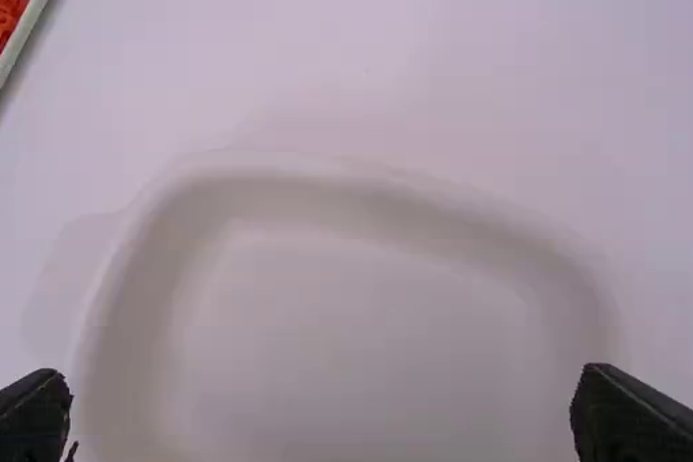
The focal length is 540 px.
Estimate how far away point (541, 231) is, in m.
0.197
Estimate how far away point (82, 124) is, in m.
0.272
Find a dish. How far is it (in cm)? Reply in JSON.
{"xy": [347, 333], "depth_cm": 22.0}
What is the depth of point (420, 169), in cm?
24.5
